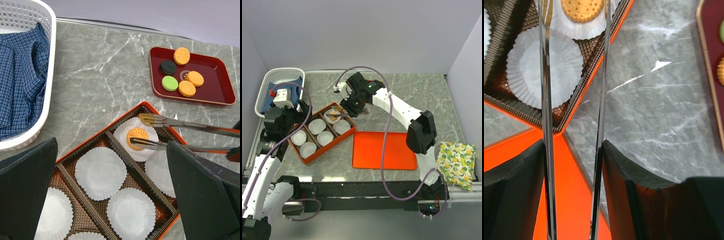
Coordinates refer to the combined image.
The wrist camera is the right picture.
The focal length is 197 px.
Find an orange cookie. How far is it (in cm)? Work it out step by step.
Location: (581, 8)
Edge pixels: (563, 11), (600, 11)
Size in pixels = 600 - 563 = 37 px
Real size ≈ 4.2 cm
Depth = focal length · real size / size in pixels = 197 · 4.2 / 37 = 22.4 cm
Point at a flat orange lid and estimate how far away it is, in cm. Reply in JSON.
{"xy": [566, 200], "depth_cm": 31.7}
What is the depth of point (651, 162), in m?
0.294
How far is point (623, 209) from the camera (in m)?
0.072
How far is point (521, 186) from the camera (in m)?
0.088
